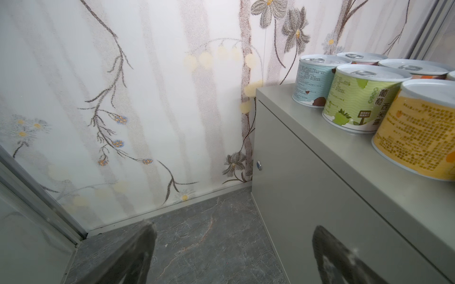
Question: Under 110 millimetres from my fingertips to the orange can?
Answer: no

